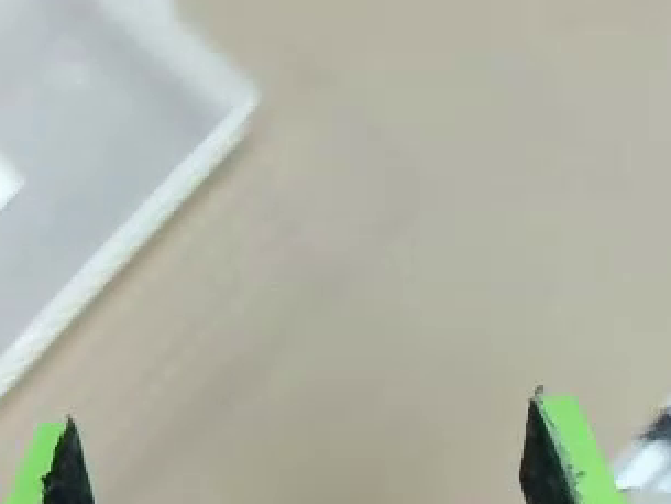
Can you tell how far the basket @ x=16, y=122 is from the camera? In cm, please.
42.2cm
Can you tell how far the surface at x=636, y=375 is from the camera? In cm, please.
42.0cm
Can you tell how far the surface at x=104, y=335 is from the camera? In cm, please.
41.6cm
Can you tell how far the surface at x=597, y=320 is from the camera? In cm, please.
42.0cm
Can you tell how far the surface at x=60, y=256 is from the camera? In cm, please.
41.8cm
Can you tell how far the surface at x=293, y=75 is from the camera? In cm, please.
42.4cm
